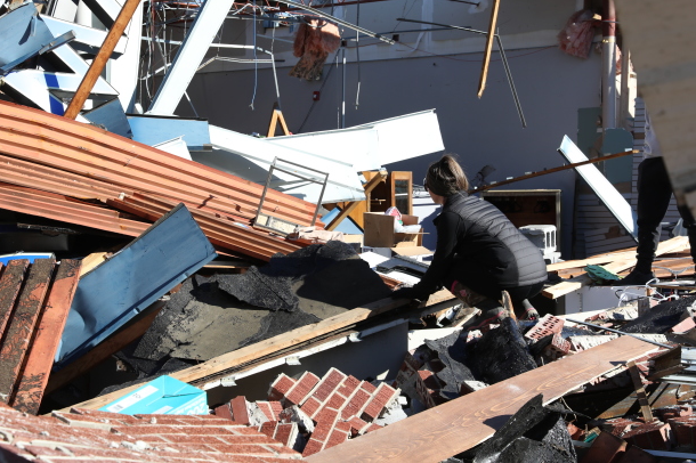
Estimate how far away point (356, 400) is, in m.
3.77
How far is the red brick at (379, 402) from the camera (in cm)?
381.2
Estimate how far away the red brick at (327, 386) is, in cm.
385.2
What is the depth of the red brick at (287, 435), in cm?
338.1
